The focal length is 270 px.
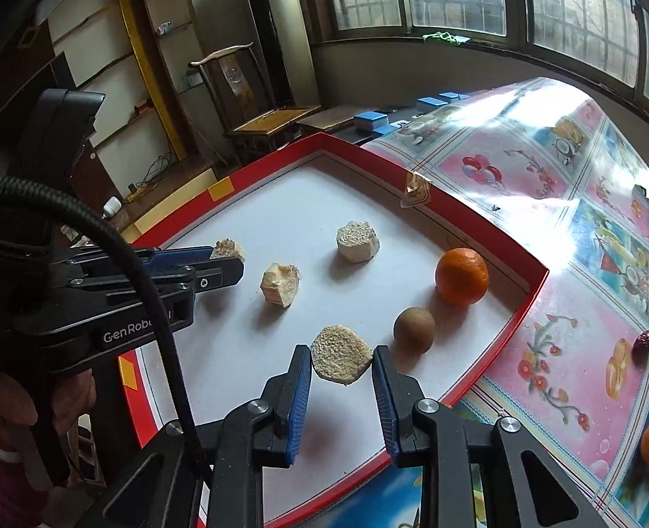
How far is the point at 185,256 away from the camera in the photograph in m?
0.168

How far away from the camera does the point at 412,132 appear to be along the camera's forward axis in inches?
11.17

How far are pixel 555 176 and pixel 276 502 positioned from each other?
0.398 m

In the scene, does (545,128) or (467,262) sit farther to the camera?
(545,128)

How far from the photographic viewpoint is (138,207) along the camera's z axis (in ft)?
4.629

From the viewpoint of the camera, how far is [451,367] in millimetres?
135

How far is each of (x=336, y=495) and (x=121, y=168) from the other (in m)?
2.108

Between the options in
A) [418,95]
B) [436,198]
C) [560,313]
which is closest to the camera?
[560,313]

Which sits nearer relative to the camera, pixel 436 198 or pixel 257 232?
pixel 436 198

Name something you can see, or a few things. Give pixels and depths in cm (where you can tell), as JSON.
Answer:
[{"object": "similar chunk", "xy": [341, 352], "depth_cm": 11.4}, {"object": "brown fruit", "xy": [414, 329], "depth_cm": 13.4}, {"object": "red date", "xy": [647, 340]}]

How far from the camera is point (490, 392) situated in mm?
122

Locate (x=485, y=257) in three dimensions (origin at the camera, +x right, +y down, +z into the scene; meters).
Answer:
(0.119, -0.007, 0.178)

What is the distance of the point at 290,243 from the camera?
0.706 feet

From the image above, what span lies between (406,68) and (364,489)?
1650 mm

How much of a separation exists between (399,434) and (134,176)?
2144 mm

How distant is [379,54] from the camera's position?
48.19 inches

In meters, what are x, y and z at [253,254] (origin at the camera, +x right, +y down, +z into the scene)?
(-0.057, -0.008, 0.214)

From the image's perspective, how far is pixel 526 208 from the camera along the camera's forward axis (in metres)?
0.214
